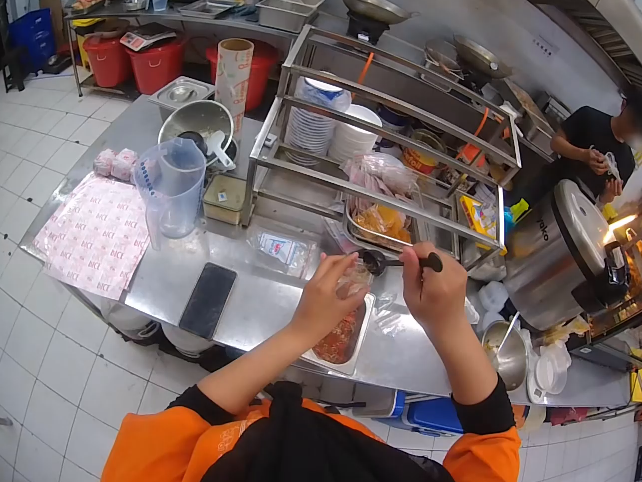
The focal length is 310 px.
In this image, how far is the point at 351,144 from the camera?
2.638 ft

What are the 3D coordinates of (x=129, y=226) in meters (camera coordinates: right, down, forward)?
(-0.451, -0.034, 0.622)

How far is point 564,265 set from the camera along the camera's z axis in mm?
661

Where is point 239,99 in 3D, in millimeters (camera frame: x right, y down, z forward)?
(-210, -369, 718)

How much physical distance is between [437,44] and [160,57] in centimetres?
190.7

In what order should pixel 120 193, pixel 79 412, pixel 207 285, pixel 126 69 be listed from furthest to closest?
1. pixel 126 69
2. pixel 79 412
3. pixel 120 193
4. pixel 207 285

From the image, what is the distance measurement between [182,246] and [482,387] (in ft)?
2.095

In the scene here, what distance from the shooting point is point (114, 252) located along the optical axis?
580mm

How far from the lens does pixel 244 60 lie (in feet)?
2.042

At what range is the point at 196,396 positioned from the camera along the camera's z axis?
1.168ft

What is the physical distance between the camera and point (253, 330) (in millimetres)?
597

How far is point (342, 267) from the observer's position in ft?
1.450

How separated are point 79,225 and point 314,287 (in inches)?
24.10

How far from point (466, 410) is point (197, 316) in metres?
0.502

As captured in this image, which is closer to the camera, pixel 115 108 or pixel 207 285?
pixel 207 285

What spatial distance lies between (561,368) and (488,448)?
756 mm

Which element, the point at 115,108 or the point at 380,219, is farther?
the point at 115,108

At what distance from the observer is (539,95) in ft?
6.117

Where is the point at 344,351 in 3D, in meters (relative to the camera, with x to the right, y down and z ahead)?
(0.046, 0.217, 0.572)

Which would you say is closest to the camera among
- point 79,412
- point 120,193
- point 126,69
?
point 120,193

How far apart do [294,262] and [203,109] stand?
463 millimetres

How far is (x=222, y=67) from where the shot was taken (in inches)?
24.73

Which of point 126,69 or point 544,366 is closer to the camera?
point 544,366
